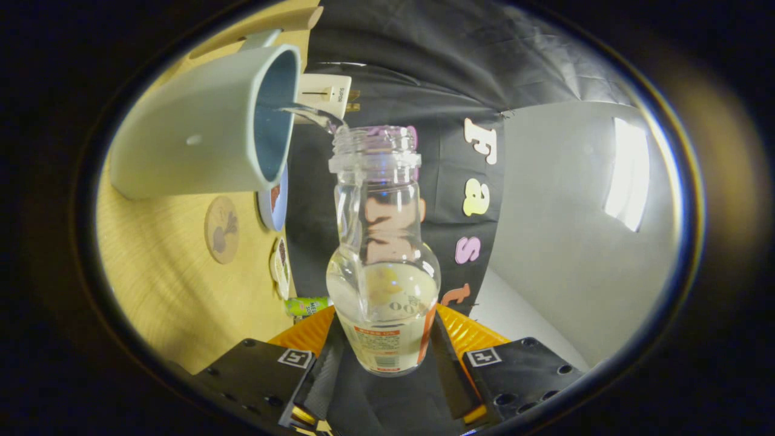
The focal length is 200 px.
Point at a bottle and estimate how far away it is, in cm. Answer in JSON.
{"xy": [383, 277], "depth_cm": 8.6}
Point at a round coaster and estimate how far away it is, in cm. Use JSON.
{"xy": [221, 227], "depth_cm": 14.6}
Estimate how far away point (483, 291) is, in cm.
145.0
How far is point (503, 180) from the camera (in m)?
1.291
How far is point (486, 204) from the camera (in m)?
1.245
